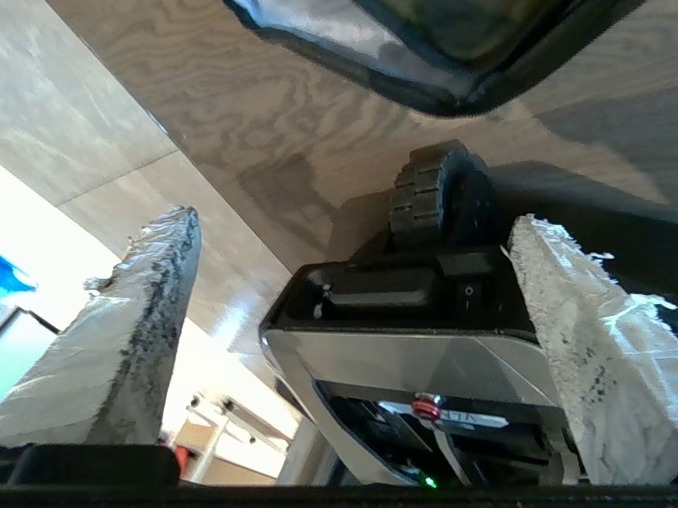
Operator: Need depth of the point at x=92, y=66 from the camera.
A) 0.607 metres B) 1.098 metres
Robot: A
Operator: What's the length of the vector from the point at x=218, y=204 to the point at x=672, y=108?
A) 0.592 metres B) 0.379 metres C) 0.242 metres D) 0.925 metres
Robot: A
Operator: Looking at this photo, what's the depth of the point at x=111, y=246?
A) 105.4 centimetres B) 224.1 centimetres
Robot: A
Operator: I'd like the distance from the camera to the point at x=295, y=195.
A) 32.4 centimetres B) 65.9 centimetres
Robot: B
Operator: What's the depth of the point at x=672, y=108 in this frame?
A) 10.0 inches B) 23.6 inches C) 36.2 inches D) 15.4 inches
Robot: D
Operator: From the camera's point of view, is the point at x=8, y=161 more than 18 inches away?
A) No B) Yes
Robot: B
